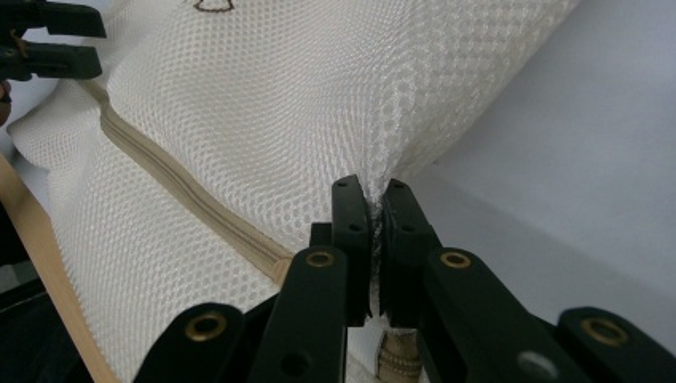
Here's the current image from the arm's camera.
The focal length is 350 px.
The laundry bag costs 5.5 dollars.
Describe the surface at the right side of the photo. A plain white surface
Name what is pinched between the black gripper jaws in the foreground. White mesh fabric
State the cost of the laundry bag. The laundry bag costs 5.5 dollars.
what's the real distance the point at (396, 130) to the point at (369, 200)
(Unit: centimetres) 2.2 cm
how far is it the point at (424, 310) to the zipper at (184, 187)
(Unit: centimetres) 15.4 cm
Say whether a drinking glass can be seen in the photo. No, there is no drinking glass in the photo.
